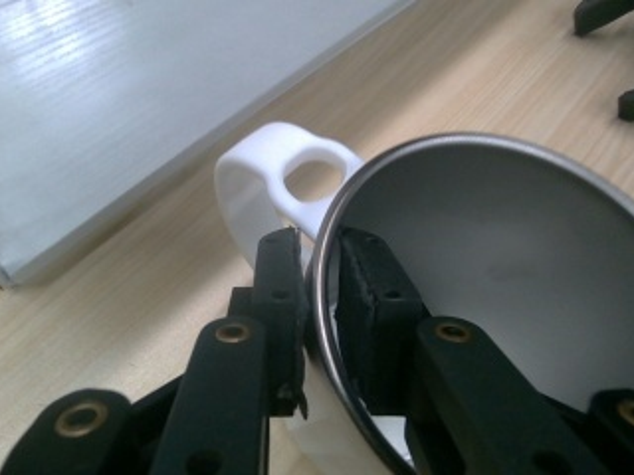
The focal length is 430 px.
**Question:** The spot at (468,80) and the spot at (565,200): which is further from the camera?
(a) the spot at (468,80) (b) the spot at (565,200)
**Answer:** a

**Question:** Estimate the depth separation of the spot at (240,250) relative to the spot at (563,266).
(a) 0.028 metres (b) 0.042 metres (c) 0.019 metres
**Answer:** b

**Question:** The spot at (240,250) is how far from the spot at (597,147)?
(a) 0.223 metres (b) 0.129 metres
**Answer:** a

**Question:** At what distance from the camera does the spot at (6,66) appear?
(a) 0.047 metres (b) 0.096 metres (c) 0.194 metres
**Answer:** c

**Question:** how far away is the spot at (597,147) from the camera in this shot
(a) 0.082 metres (b) 0.181 metres (c) 0.122 metres (d) 0.269 metres
**Answer:** d

**Question:** I need to know if the spot at (545,428) is closer than 0.02 metres to the camera.
(a) Yes (b) No
**Answer:** b

**Question:** Work out how far the spot at (6,66) is from the spot at (565,200).
(a) 0.125 metres (b) 0.242 metres (c) 0.064 metres
**Answer:** b

**Question:** How far would I have to move to get from the spot at (468,80) to the spot at (545,428) in a straight line?
(a) 0.513 metres (b) 1.011 metres (c) 0.260 metres (d) 0.132 metres
**Answer:** c

